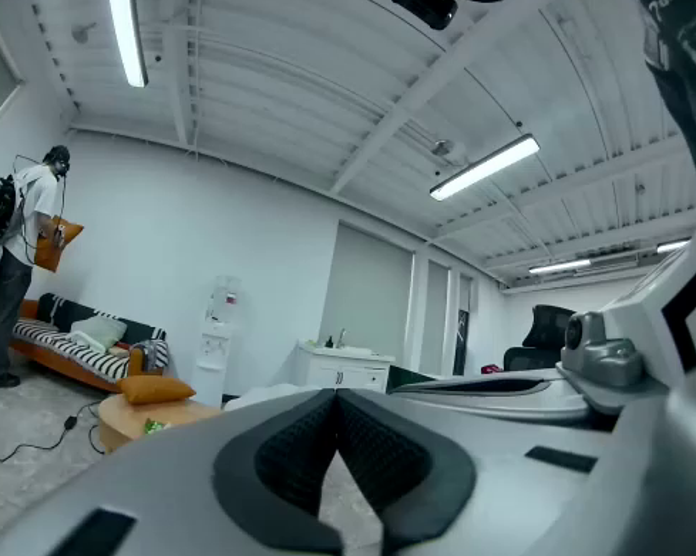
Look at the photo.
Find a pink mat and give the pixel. not in the image
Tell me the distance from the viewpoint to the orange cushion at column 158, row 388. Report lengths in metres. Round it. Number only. 0.7
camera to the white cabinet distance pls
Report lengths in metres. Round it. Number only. 2.0
